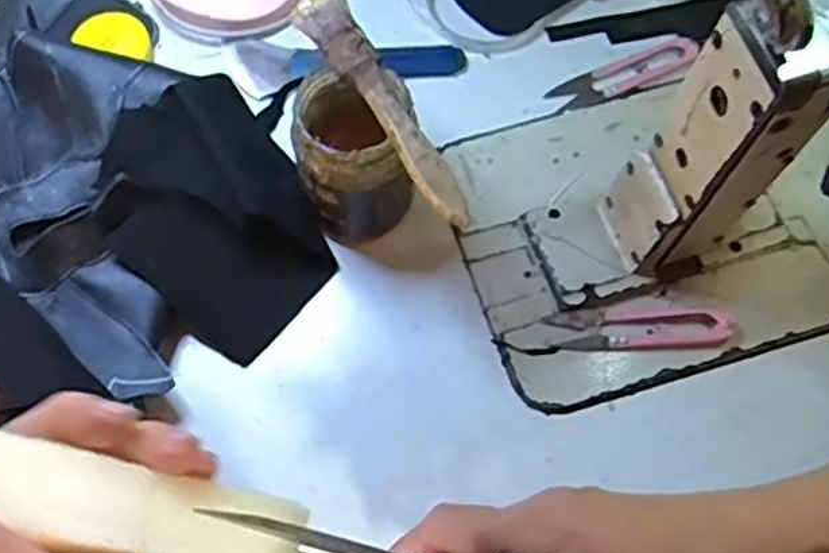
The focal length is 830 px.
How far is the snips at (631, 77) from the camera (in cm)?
52.1
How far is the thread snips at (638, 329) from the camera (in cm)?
45.4
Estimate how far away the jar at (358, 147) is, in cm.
45.4
